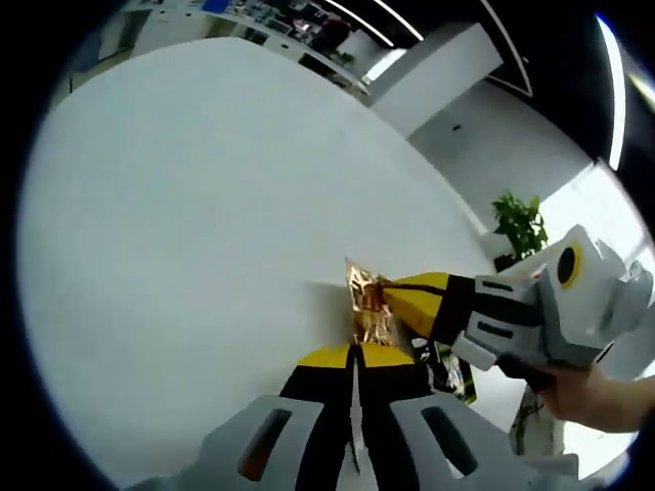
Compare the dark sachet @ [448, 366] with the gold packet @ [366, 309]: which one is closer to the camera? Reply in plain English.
That's the gold packet.
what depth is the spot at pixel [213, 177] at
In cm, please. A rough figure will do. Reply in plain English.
Estimated at 13 cm.
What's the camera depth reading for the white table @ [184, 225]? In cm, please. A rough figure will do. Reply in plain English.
I'd say 10 cm.
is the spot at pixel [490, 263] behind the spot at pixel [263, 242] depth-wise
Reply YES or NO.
YES
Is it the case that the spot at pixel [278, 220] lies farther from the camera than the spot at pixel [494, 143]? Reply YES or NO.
NO
